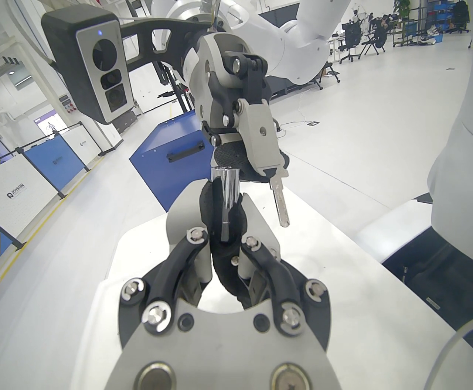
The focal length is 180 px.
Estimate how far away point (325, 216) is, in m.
1.197
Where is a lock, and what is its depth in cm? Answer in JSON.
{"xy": [226, 192], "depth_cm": 11.2}
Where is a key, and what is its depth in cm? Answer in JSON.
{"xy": [282, 207], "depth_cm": 12.3}
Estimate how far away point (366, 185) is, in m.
1.287
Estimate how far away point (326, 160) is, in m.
1.683
